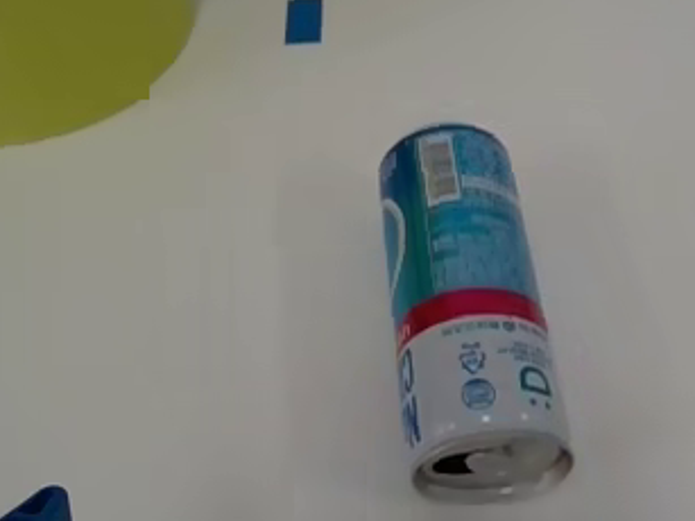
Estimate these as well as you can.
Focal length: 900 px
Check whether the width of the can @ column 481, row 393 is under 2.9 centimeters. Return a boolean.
false

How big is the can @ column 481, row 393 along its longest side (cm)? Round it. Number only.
13

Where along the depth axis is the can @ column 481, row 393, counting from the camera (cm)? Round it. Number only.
27

